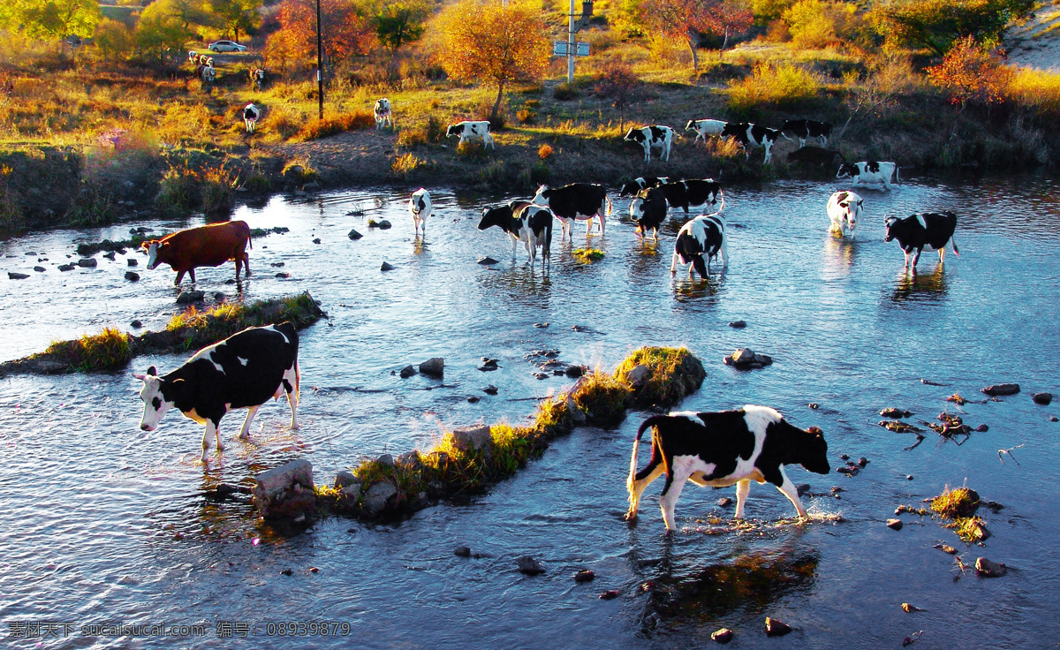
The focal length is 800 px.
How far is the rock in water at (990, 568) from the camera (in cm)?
721.9
